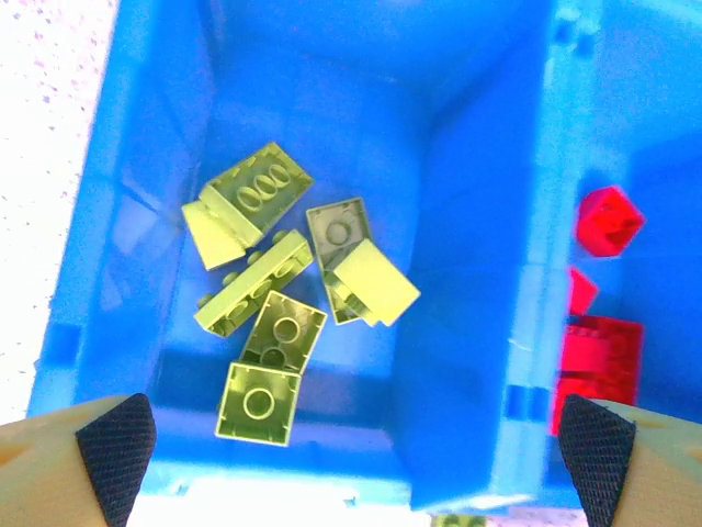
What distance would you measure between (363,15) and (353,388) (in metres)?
0.195

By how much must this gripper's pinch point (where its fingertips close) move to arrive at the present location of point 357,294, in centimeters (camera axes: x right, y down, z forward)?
(0.1, -2.2, 7.5)

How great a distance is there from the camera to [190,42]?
0.580ft

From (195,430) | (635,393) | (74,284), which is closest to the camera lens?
(74,284)

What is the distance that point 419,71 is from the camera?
0.777 ft

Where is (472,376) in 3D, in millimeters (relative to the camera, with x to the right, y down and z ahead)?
(48, 45, 170)

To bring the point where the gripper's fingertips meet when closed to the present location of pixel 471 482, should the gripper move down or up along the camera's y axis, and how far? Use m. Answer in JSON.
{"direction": "down", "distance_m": 0.047}

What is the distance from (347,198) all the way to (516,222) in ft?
0.365

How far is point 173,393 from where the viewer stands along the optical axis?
0.223 metres

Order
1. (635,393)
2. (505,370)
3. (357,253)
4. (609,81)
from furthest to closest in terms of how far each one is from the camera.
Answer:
(635,393) → (609,81) → (357,253) → (505,370)

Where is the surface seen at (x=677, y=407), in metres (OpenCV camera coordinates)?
(0.191, 0.085, 0.248)

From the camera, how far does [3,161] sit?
211mm

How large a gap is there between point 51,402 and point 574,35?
0.211 m

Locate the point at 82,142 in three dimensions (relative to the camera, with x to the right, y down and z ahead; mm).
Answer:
(-139, -63, 220)

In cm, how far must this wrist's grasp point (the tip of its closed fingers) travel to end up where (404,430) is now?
14.1

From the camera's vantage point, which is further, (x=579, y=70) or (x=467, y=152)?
(x=467, y=152)

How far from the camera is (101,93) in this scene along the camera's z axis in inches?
4.96

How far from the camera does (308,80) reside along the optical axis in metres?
0.245

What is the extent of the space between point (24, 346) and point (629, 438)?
0.826ft

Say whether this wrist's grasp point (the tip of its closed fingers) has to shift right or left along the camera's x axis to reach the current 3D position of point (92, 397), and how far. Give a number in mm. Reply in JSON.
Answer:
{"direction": "left", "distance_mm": 83}

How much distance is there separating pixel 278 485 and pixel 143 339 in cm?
8.6

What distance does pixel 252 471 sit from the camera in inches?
7.12

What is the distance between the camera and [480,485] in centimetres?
15.1

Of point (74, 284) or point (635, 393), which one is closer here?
point (74, 284)

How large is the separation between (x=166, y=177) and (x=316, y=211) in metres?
0.081

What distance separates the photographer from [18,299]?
21.1cm

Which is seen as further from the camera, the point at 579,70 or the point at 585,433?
the point at 579,70
